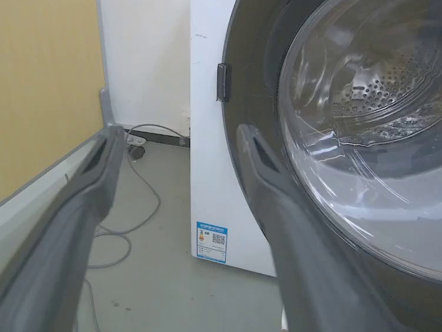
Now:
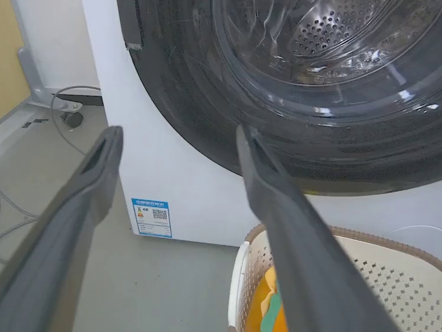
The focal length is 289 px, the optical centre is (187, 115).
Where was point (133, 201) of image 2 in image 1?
[198, 224]
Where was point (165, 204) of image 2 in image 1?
[225, 230]
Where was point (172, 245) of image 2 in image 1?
[224, 271]
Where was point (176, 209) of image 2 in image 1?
[234, 236]
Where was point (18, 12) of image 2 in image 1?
[104, 59]
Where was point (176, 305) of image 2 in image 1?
[228, 323]
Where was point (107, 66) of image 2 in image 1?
[197, 113]
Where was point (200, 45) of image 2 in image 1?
[271, 103]
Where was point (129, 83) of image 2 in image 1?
[212, 127]
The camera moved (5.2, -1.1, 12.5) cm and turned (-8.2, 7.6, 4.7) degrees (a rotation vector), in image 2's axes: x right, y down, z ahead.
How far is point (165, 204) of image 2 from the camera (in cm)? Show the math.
Match in image 1: (225, 230)
Lens distortion: small
Corrected for the turn = (225, 230) rotated by (8.2, -7.6, -4.7) degrees = (193, 182)
Disparity in x = 193 - 165 = 28 px
Pixels from centre = 193 - 187 = 6 px
Depth = (focal length * move right - pixels from centre * move ahead) / disparity = (289 * 5.2 - 6 * 12.5) / 28 = (1502.8 - 75) / 28 = 1427.8 / 28 = 51.0 cm
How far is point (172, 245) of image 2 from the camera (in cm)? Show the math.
Match in image 1: (224, 271)
Lens distortion: small
Corrected for the turn = (224, 271) rotated by (8.2, -7.6, -4.7) degrees = (194, 218)
Disparity in y = 218 - 245 = -27 px
Pixels from centre = 218 - 115 = 103 px
Depth = (focal length * move down - pixels from centre * move ahead) / disparity = (289 * (-1.1) - 103 * 12.5) / (-27) = (-317.9 - 1287.5) / (-27) = -1605.4 / (-27) = 59.5 cm
